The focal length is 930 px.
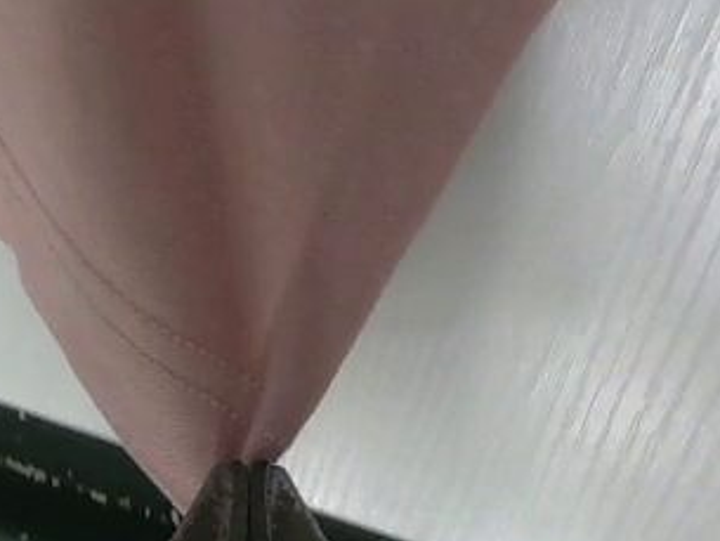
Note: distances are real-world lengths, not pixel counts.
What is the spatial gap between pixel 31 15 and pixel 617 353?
0.112 metres

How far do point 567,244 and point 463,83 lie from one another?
0.032 metres

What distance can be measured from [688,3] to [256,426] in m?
0.094

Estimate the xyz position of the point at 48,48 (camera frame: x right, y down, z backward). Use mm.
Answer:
(-51, -36, -150)

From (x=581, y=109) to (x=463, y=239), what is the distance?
2.7cm

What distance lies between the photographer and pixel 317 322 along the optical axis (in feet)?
0.542

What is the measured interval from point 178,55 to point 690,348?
0.097 m

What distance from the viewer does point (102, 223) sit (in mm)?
160

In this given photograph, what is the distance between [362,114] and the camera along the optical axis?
0.486 ft

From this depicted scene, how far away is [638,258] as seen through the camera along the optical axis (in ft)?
0.507

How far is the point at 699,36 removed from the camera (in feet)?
0.463

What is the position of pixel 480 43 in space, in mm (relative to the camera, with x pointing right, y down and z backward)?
(17, -33, -144)

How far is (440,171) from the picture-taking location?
15.3 centimetres

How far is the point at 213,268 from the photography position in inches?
6.36

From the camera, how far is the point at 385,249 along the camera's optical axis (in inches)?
6.28

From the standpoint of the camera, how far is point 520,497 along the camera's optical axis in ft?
0.575

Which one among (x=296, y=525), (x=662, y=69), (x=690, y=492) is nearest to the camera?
(x=296, y=525)

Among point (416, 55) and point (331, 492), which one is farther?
point (331, 492)

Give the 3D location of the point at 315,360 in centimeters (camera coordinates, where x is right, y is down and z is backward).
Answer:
(-0.9, 1.6, -16.8)

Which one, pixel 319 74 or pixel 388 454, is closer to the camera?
pixel 319 74

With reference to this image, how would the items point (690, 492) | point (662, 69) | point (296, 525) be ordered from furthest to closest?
point (690, 492) > point (662, 69) > point (296, 525)

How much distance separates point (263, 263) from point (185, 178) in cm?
2.0
